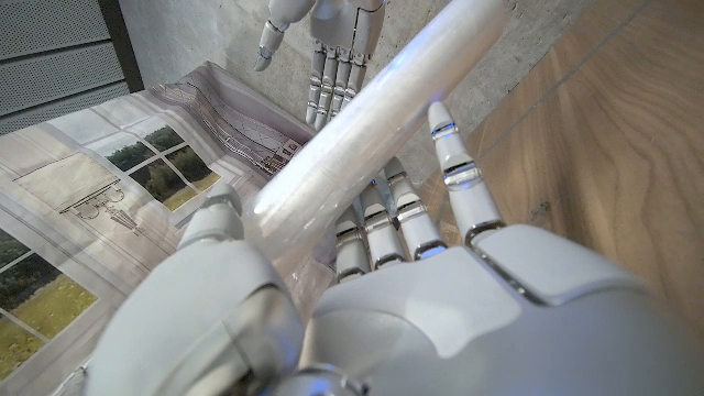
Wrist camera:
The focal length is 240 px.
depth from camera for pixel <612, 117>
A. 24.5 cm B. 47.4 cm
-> A.
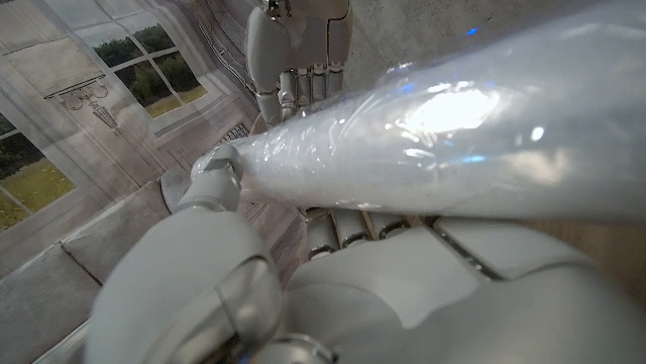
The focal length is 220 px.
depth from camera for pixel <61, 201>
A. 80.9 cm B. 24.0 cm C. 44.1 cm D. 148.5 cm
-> C.
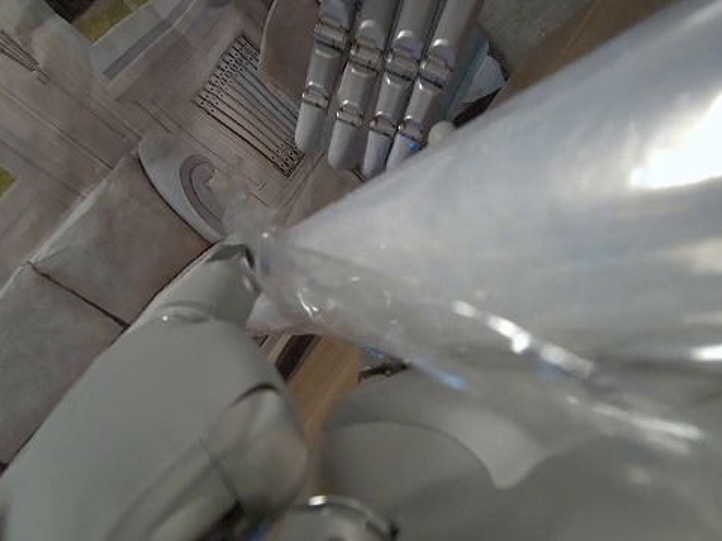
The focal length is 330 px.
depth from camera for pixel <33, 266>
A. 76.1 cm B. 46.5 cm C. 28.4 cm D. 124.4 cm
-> B.
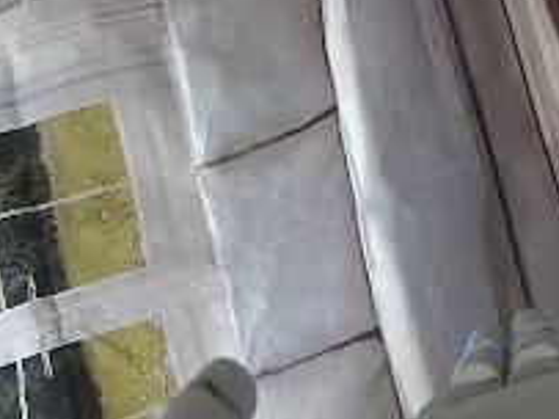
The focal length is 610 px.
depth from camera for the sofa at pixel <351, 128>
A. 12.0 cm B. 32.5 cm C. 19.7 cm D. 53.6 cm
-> D.
